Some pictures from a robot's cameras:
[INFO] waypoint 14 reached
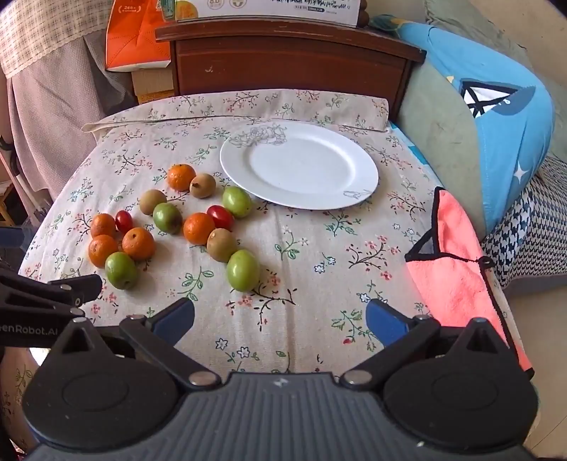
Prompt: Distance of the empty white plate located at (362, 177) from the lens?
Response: Approx. 319 mm.

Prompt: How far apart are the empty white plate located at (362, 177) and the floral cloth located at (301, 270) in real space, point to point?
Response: Approx. 160 mm.

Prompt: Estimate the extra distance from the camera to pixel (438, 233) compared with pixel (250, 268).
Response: Approx. 46 mm.

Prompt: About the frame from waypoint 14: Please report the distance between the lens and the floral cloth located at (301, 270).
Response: Approx. 232 mm.

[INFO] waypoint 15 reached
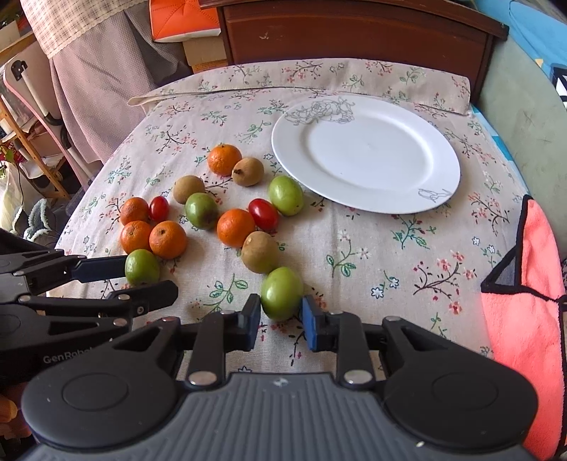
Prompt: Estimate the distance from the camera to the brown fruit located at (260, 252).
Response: Approx. 177 mm.

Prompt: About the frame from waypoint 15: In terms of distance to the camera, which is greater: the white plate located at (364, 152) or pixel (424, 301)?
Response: The white plate located at (364, 152).

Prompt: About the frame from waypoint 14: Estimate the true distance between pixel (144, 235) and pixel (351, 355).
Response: Approx. 204 mm.

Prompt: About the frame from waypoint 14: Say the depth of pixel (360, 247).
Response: Approx. 256 mm.

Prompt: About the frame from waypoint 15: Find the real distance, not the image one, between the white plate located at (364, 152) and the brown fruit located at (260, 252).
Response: Approx. 161 mm.

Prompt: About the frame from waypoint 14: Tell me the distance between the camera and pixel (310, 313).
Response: Approx. 208 mm.

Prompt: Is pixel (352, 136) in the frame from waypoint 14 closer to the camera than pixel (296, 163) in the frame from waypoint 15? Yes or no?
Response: No.

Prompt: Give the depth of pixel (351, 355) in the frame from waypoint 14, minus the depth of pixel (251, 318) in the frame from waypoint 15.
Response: 79 mm.

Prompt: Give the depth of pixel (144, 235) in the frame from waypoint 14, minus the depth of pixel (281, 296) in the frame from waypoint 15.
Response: 59 mm.

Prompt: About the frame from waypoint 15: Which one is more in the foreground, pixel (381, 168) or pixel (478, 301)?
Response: Pixel (478, 301).

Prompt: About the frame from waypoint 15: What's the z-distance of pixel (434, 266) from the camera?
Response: Approx. 183 mm.

